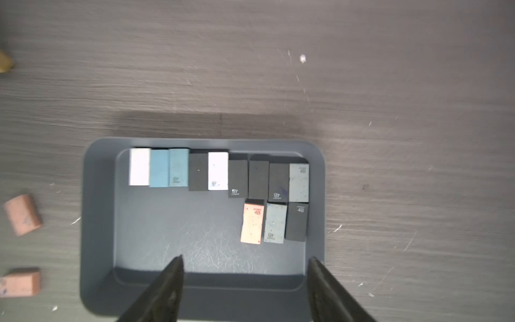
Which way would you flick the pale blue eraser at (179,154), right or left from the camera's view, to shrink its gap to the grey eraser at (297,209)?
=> right
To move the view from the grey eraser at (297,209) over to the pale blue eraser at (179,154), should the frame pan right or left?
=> left
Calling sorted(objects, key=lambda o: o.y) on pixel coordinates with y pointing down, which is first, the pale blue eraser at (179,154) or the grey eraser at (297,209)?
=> the pale blue eraser
